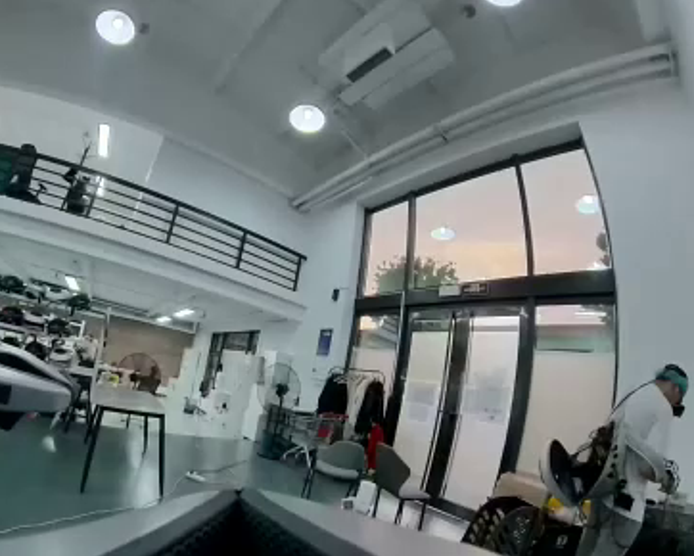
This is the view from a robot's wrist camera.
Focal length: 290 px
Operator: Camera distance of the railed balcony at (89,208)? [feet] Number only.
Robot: 10.6
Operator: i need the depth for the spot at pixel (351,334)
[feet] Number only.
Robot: 16.3
